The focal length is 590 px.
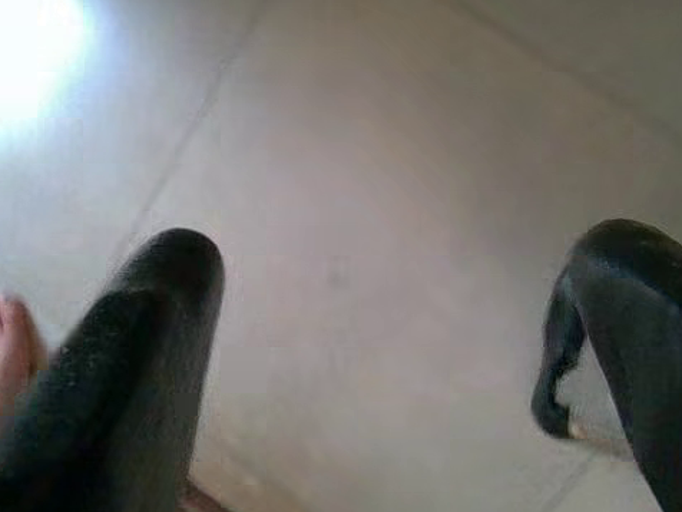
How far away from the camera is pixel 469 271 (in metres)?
0.583

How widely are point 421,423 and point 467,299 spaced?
137 mm

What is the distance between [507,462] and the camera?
1.899 ft

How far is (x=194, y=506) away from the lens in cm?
64.7

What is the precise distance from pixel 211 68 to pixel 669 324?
0.612 metres

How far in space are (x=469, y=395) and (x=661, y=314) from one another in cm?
53.9

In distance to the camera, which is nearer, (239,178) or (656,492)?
(656,492)

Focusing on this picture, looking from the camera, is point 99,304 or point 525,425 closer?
point 99,304

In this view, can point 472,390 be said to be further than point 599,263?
Yes

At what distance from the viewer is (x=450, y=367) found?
59.3 cm

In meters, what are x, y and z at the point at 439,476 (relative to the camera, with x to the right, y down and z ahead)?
(0.100, 0.224, 0.597)

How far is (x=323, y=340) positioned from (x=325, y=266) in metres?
0.079

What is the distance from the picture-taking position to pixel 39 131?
0.672 metres

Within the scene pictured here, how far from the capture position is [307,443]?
0.629m

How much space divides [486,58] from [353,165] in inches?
6.63

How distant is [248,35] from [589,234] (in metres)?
0.575

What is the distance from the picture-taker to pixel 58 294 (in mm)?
680

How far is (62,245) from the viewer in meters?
0.674

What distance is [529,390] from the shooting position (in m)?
0.570

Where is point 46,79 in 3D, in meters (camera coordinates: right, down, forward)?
(-0.336, -0.201, 0.668)

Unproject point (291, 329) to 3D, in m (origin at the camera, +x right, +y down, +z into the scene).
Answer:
(-0.052, 0.078, 0.630)
